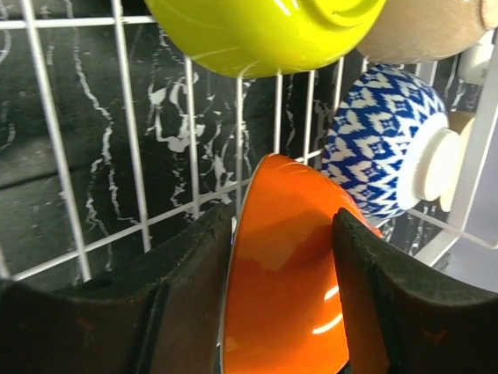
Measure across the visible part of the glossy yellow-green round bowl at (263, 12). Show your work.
Physical span ≈ 8.3 cm
Edge pixels: (153, 14), (377, 14)
Apparent span = 377 - 153 = 224 px
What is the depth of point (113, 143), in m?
0.189
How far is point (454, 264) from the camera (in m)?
0.746
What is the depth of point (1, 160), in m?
0.157
